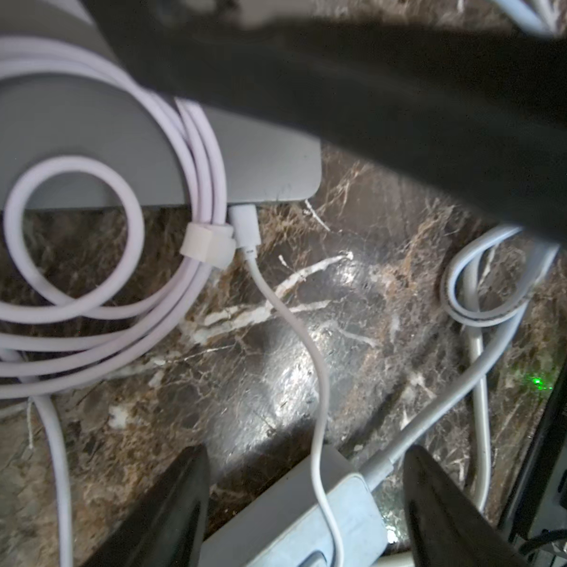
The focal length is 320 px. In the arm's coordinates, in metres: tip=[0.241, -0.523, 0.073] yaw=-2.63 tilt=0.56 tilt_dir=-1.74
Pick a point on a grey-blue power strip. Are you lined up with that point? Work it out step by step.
Grey-blue power strip: at (294, 520)
Spot straight below the gripper: (260, 397)
Error right in the picture ≈ 0.007 m
Error up in the picture ≈ -0.037 m
Picture right, in the arm's axes = (cos(yaw), sin(yaw)) = (cos(-2.63), sin(-2.63)) = (-0.872, -0.490)
Picture up, in the arm's axes = (-sin(yaw), cos(yaw)) = (0.490, -0.872)
Move = error right × picture right + error up × picture up = 0.007 × (-0.872, -0.490) + (-0.037) × (0.490, -0.872) = (-0.024, 0.029) m
New position = tip + move = (0.241, -0.523) + (-0.024, 0.029) = (0.217, -0.494) m
Distance to move = √((-0.024)² + 0.029²) = 0.038 m
Lined up (within 0.02 m)? 0.038 ≥ 0.02, so no
